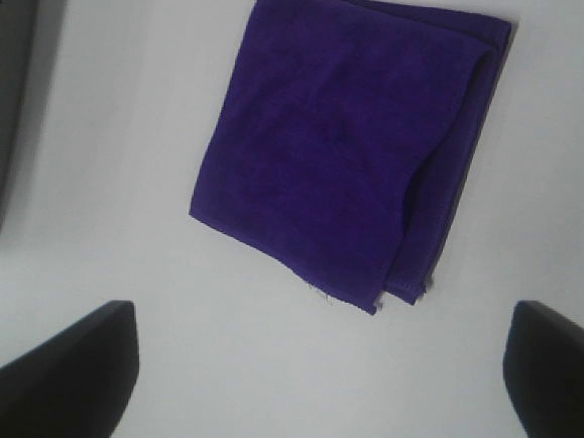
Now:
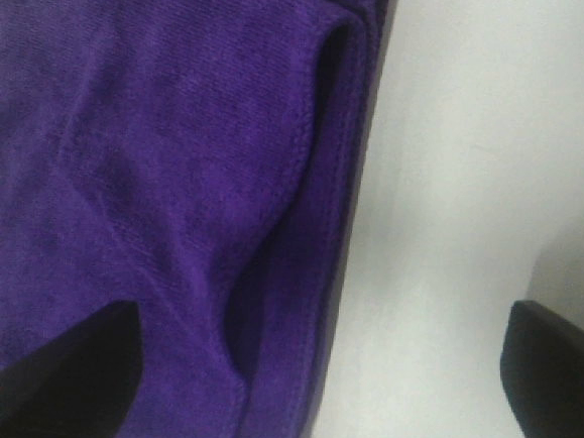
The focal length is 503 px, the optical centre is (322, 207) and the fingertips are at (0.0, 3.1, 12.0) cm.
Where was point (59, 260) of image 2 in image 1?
[289, 167]
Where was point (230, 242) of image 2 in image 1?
[409, 156]
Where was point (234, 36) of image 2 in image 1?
[424, 53]
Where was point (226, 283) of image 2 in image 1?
[404, 178]
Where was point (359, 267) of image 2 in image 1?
[476, 174]
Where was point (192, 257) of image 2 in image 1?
[384, 164]
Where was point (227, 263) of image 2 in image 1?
[407, 167]
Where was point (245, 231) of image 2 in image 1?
[419, 150]
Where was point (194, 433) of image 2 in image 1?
[367, 263]
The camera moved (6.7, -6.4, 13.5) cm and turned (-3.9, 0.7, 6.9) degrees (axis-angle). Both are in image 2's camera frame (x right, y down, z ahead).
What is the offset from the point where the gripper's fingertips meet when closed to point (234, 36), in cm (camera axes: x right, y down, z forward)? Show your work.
In image 1: (424, 53)
Lens distortion: small
With the camera's turn undone = (424, 53) rotated by (3.9, -0.7, -6.9) degrees = (398, 4)
Parallax in x = 398 − 234 = 164 px
Pixels from centre = 398 − 322 = 76 px
Depth = (focal length × move right − pixels from centre × move ahead) / parallax = (503 × 6.7 − 76 × 13.5) / 164 = (3370.1 − 1026) / 164 = 2344.1 / 164 = 14.3 cm
Right of the camera = (x − centre x) × depth / focal length = (234 − 322) × 14.3 / 503 = -2.5 cm
Down from the camera = (y − centre y) × depth / focal length = (36 − 207) × 14.3 / 503 = -4.9 cm
From the fingertips = (right, down, depth) − fingertips = (-2.5, -4.9, 14.3) − (0.0, 3.1, 12.0) = (-2.5, -8.0, 2.3) cm
Would closing now pinch that exact spot? no
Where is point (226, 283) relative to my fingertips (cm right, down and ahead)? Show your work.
In image 1: (404, 178)
Lens distortion: small
With the camera's turn undone = (404, 178) rotated by (3.9, -0.7, -6.9) degrees = (392, 134)
Parallax in x = 392 − 226 = 166 px
Pixels from centre = 392 − 322 = 70 px
Depth = (focal length × move right − pixels from centre × move ahead) / parallax = (503 × 6.7 − 70 × 13.5) / 166 = (3370.1 − 945) / 166 = 2425.1 / 166 = 14.6 cm
Right of the camera = (x − centre x) × depth / focal length = (226 − 322) × 14.6 / 503 = -2.8 cm
Down from the camera = (y − centre y) × depth / focal length = (283 − 207) × 14.6 / 503 = 2.2 cm
From the fingertips = (right, down, depth) − fingertips = (-2.8, 2.2, 14.6) − (0.0, 3.1, 12.0) = (-2.8, -0.9, 2.6) cm
Would closing now pinch that exact spot? no
